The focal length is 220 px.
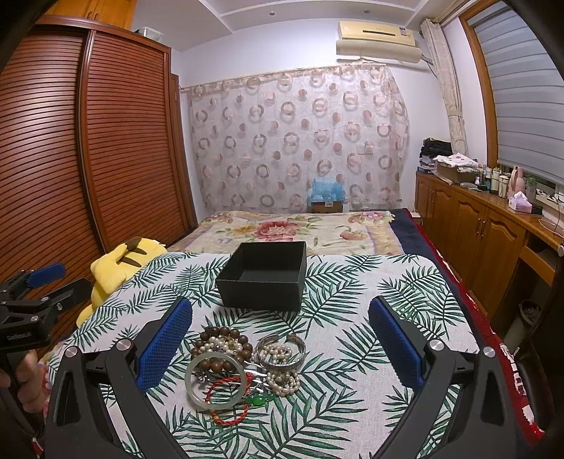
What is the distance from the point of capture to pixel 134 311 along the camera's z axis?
33.2 centimetres

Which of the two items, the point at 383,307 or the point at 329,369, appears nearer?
the point at 383,307

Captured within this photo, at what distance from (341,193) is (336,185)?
0.10 meters

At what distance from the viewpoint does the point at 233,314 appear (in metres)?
0.32

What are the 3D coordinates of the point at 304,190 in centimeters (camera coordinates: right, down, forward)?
(24.8, -49.7, 220.2)

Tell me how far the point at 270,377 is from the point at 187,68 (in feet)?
9.48

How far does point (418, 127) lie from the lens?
66.27 inches

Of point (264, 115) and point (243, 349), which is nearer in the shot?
point (243, 349)

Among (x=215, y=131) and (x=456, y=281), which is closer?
(x=456, y=281)

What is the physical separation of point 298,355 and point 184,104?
265.0 cm

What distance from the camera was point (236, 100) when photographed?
1.90 m

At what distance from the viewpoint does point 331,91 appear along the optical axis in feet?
5.71

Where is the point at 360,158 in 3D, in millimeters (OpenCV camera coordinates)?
(797, -792, 1962)

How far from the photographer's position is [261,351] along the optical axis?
0.831 feet

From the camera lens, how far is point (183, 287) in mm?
400

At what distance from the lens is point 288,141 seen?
2.03m

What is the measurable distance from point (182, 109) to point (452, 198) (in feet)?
9.22

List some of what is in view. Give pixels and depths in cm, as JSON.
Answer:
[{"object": "black box", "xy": [263, 274], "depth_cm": 41.6}]
